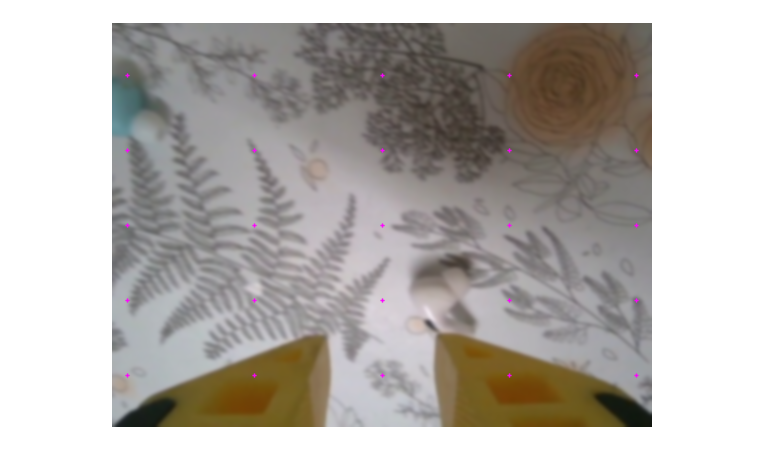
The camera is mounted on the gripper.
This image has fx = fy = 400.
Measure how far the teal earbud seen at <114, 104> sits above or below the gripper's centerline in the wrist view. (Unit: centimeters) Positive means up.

4.5

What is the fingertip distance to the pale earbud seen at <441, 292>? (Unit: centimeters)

6.5

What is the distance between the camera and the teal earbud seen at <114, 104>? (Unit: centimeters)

13.8

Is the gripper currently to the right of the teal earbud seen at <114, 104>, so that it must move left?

yes

